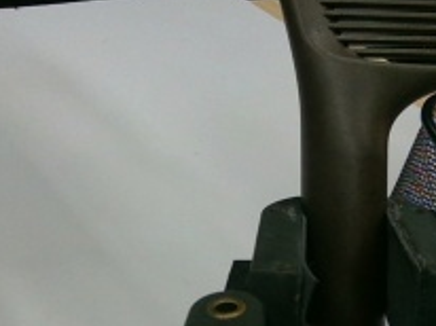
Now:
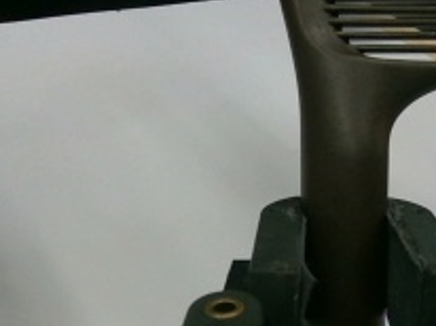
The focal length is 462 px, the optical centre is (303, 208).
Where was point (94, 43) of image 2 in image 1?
out of view
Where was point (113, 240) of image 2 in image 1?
[0, 252]
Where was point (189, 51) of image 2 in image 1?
[92, 55]
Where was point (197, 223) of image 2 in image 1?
[90, 231]
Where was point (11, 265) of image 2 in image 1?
out of view
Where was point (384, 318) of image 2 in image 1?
on the gripper
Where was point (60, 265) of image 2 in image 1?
out of view
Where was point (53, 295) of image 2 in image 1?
out of view
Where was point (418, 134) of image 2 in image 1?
hidden
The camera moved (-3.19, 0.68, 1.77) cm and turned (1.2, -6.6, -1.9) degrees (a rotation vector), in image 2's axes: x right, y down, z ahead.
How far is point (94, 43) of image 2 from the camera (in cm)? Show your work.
Match in image 1: out of view, so can't triangulate
Estimated depth ≈ 38.0 cm
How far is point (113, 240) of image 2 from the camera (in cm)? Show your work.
Match in image 1: (0, 252)
Lens distortion: small
Without the rotation = (0, 252) rotated by (-1.2, 6.6, 1.9) degrees = (69, 250)
Disparity in x = 69 - 113 = -44 px
Pixels from centre = 69 - 303 = -234 px
Depth = (focal length * move right - pixels from centre * move ahead) / disparity = (462 * (-3.19) - (-234) * 1.77) / (-44) = (-1473.78 - (-414.18)) / (-44) = -1059.6 / (-44) = 24.1 cm
